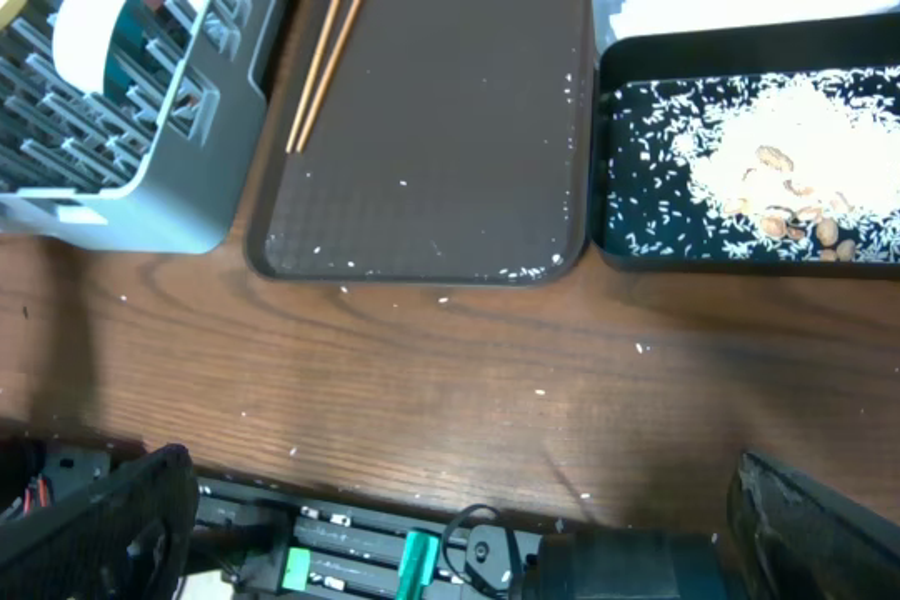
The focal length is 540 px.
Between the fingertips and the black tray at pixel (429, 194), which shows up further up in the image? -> the black tray at pixel (429, 194)
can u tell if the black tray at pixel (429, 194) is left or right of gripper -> left
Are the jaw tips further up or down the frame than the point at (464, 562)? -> up
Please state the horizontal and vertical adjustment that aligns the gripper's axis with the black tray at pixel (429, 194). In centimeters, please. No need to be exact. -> left by 2, then down by 4
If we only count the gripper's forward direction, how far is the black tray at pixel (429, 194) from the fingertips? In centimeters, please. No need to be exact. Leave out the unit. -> 38
